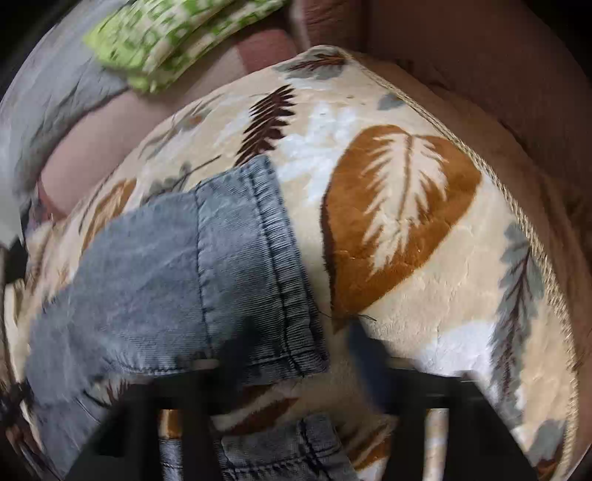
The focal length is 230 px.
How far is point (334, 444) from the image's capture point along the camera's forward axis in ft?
0.28

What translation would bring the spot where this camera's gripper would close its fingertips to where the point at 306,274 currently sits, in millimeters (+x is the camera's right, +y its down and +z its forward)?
(3, -28, 4)

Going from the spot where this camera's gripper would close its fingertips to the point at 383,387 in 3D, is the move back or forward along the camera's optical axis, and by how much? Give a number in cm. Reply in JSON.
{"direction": "back", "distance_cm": 5.6}

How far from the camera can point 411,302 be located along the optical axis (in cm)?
11.1

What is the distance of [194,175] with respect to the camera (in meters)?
0.20

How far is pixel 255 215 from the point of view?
151 mm

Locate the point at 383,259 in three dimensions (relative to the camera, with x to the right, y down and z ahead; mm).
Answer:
(48, -1, 125)

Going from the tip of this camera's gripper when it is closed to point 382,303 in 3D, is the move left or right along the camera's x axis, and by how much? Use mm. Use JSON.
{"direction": "right", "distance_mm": 43}

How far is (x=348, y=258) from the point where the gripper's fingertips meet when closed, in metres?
0.05

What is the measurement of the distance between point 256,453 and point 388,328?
101 millimetres

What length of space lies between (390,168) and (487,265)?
0.09 meters

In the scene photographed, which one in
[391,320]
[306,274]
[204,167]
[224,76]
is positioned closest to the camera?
[391,320]

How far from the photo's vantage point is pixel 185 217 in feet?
0.53

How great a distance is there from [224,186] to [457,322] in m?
0.19

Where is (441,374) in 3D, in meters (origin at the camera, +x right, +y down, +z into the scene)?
(0.073, 0.059, 0.091)

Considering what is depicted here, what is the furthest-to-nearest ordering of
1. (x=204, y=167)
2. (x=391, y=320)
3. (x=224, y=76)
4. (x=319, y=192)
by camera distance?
1. (x=224, y=76)
2. (x=204, y=167)
3. (x=319, y=192)
4. (x=391, y=320)

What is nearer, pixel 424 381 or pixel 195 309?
pixel 424 381

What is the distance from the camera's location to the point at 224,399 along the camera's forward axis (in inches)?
2.69

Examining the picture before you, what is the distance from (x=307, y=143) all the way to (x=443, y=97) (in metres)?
0.18

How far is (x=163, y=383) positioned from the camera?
0.207 ft

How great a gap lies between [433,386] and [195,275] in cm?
14.2

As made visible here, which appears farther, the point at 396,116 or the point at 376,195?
the point at 396,116

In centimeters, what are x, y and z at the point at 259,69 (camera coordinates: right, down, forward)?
(-7.5, -35.3, 30.7)

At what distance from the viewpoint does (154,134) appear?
312 millimetres

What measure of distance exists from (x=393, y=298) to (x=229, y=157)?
192 millimetres

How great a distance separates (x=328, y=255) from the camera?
13.7cm

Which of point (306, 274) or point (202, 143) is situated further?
point (202, 143)
